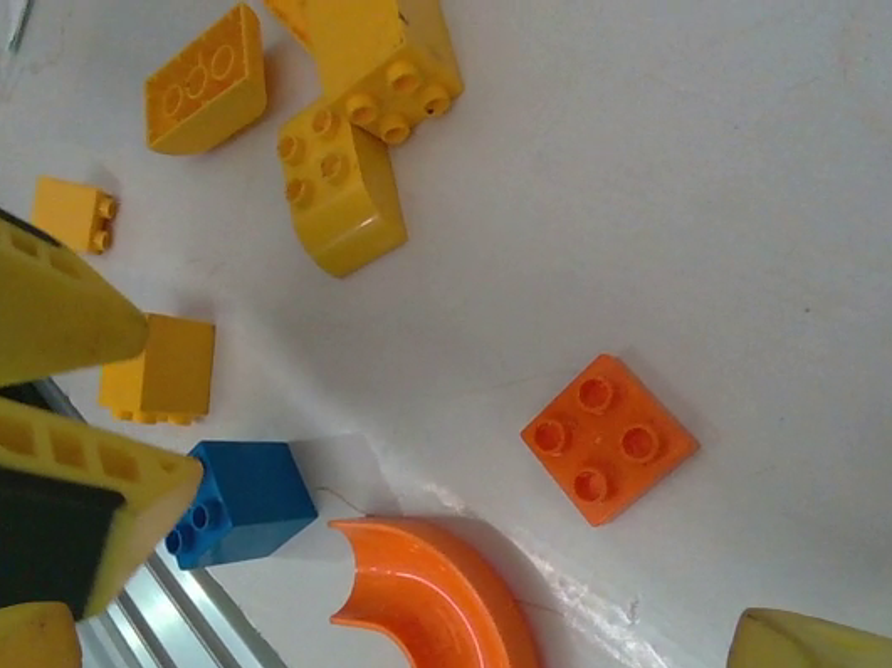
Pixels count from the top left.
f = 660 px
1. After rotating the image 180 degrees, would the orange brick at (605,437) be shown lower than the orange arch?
yes
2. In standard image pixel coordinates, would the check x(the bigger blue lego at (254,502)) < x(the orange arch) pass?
yes
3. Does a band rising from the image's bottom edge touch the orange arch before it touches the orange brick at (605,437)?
yes
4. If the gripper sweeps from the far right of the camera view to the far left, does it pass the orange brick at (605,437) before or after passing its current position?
before
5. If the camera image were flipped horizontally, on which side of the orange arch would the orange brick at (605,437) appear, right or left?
left
